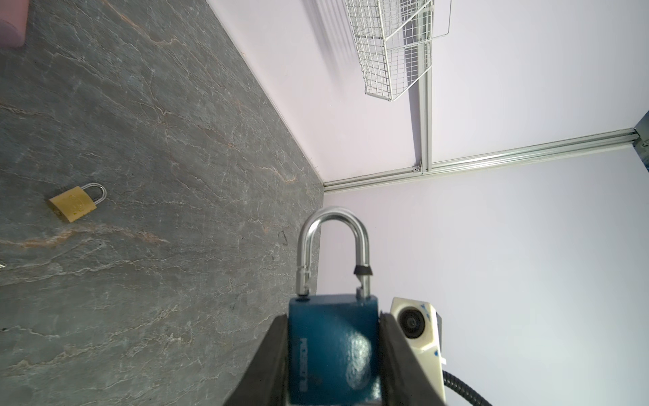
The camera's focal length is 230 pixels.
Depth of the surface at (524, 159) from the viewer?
Looks like 74.8 centimetres.
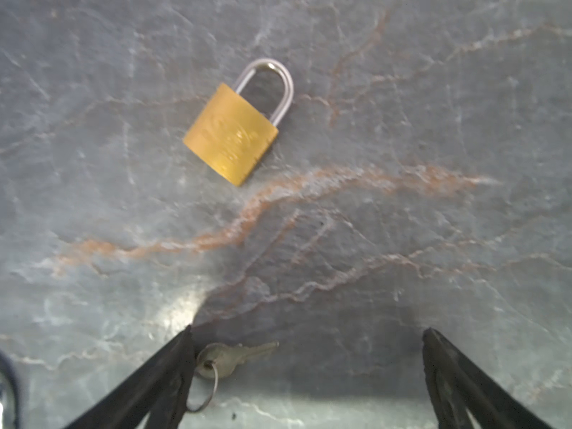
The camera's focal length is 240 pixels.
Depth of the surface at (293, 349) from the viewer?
Looks like 10.0 centimetres.
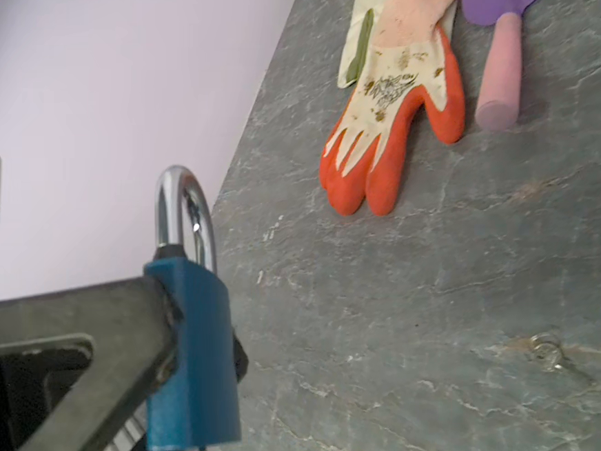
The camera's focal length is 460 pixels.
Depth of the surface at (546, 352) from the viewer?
Looks like 30.8 centimetres.
